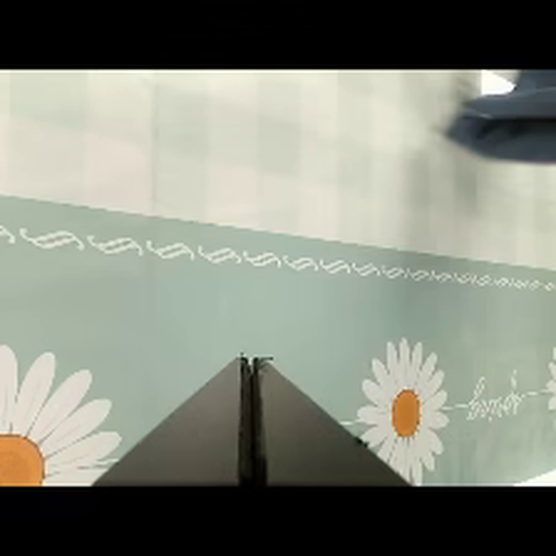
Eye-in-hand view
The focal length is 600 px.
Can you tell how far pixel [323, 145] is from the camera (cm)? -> 43.2
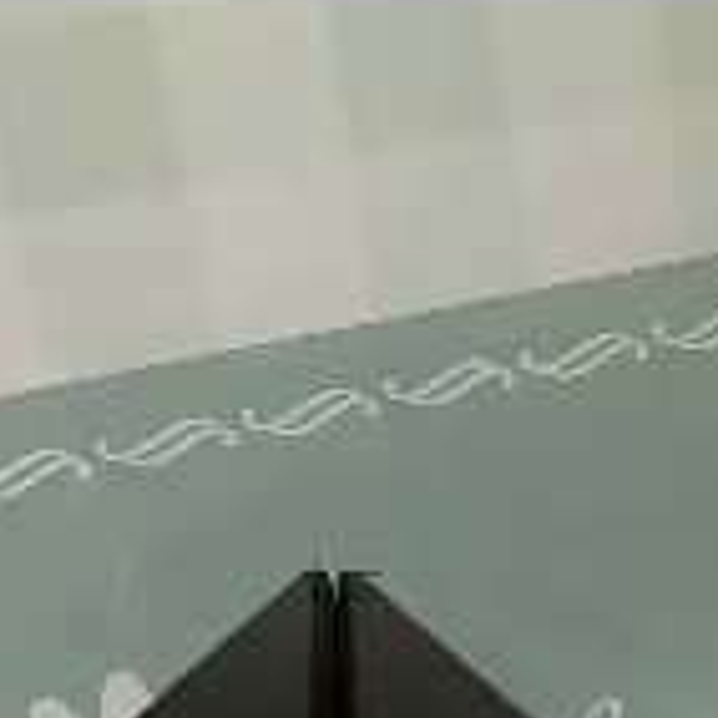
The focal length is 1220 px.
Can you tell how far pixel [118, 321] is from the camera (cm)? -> 28.0
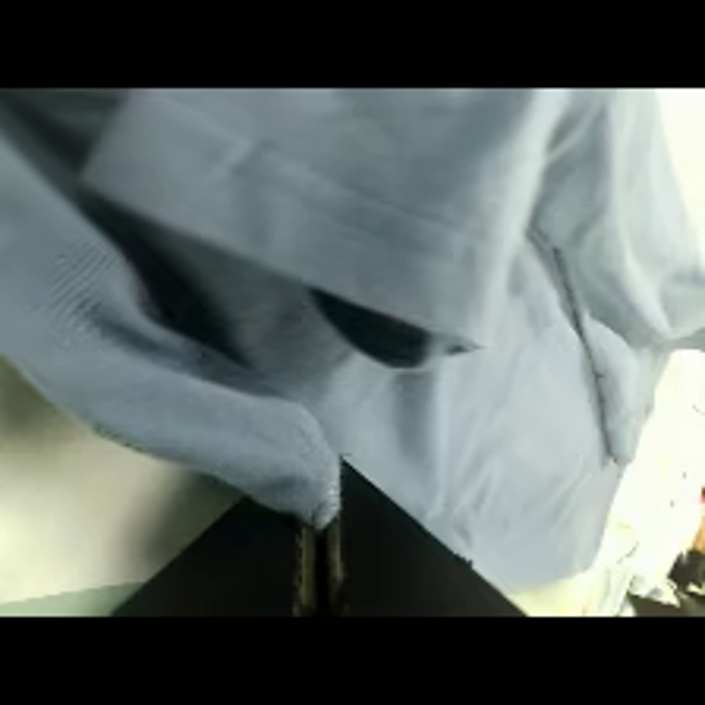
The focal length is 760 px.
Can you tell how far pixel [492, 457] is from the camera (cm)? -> 37.8
